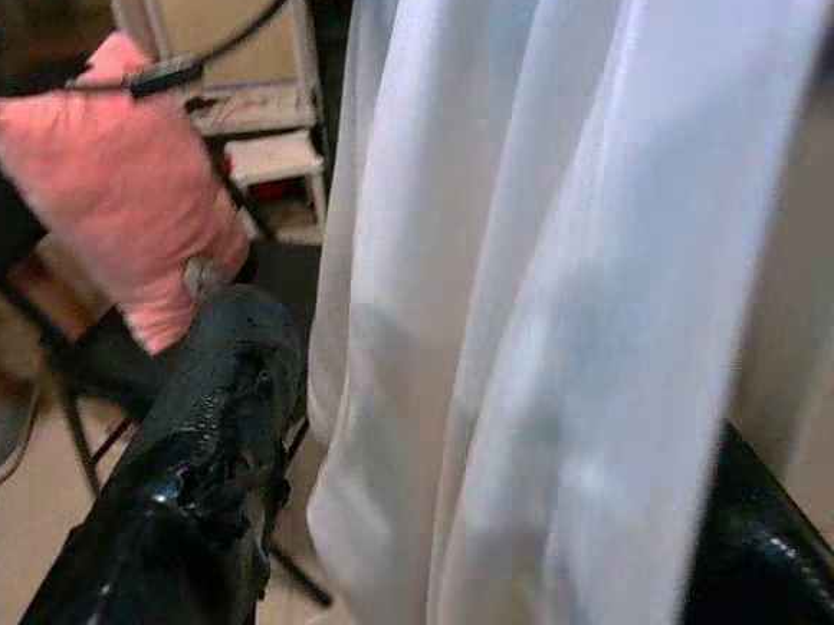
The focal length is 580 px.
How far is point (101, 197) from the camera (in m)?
0.733
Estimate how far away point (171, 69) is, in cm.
24.1
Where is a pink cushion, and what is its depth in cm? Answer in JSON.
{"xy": [110, 168], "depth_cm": 73.9}
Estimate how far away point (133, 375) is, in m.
0.799
